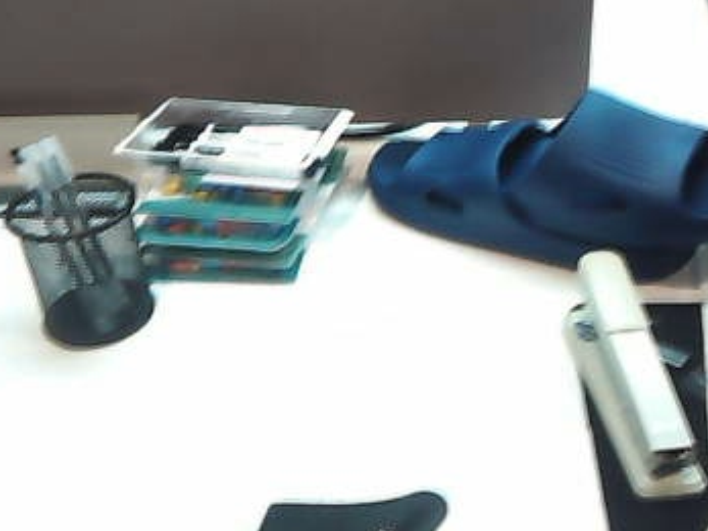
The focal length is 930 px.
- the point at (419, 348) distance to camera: 64 centimetres
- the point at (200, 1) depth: 82 centimetres
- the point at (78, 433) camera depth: 60 centimetres
